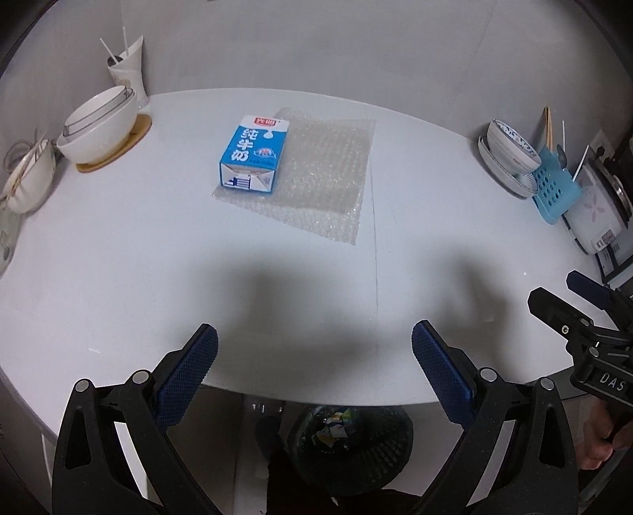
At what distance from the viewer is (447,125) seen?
45.6 centimetres

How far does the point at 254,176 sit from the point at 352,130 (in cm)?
23.2

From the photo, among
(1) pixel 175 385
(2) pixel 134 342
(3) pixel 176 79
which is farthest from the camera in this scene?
(3) pixel 176 79

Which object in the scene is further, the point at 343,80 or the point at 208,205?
the point at 343,80

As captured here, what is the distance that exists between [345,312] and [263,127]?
0.25m

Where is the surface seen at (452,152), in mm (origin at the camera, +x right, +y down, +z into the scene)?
(291, -226, 415)

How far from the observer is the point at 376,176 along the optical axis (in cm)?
32.9

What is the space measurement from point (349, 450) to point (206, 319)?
680 mm

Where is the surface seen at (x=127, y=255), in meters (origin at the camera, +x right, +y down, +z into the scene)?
(-0.216, -0.006, 0.222)

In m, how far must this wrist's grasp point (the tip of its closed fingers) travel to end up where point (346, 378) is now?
0.10

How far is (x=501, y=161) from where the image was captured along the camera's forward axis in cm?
38.6

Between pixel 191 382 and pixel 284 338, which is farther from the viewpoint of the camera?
pixel 284 338

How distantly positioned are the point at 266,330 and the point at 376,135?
374 millimetres

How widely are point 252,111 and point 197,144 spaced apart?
0.13 meters

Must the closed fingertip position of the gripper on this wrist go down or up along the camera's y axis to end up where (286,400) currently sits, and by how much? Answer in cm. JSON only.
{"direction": "down", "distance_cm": 8.5}

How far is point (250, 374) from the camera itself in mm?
189

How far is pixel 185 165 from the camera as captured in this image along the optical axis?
0.976 ft

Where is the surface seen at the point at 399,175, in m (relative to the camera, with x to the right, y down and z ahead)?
(0.130, -0.129, 0.339)

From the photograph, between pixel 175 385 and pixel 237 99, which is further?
pixel 237 99

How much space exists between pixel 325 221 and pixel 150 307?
21.2cm

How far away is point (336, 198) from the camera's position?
0.30 meters

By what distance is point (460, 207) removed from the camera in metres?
0.33

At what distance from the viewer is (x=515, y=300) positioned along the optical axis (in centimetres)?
25.9

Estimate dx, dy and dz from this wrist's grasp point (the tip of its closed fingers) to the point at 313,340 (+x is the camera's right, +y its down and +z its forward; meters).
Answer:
(0.000, 0.037, 0.080)

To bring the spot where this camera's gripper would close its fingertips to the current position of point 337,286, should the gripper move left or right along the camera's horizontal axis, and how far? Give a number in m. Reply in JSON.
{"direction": "right", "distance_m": 0.024}

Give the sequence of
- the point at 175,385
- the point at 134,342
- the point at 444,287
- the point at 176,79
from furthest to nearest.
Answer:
the point at 176,79 > the point at 444,287 > the point at 134,342 > the point at 175,385

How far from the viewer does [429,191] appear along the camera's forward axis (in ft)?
1.09
